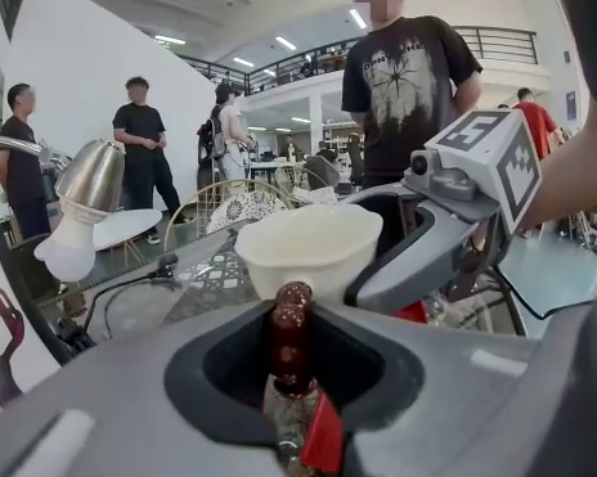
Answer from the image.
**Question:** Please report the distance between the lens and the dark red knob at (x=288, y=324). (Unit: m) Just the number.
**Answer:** 0.09

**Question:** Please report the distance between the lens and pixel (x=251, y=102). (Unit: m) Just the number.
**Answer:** 4.80

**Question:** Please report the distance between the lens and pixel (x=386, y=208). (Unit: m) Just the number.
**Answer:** 0.18

